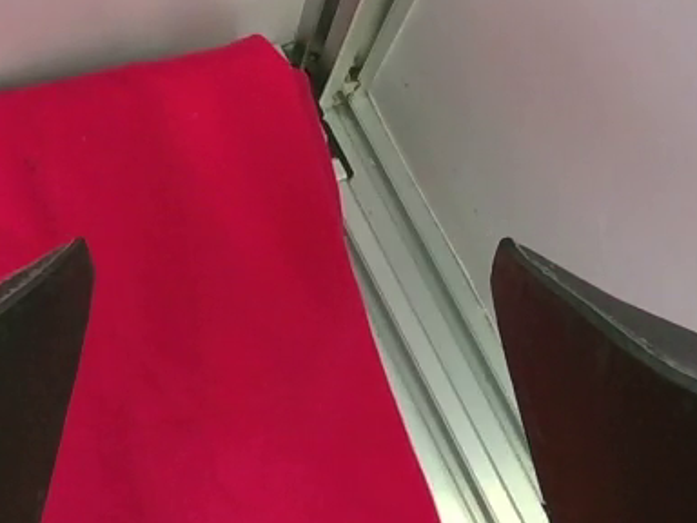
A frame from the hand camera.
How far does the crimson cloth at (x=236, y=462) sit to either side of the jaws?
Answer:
19mm left
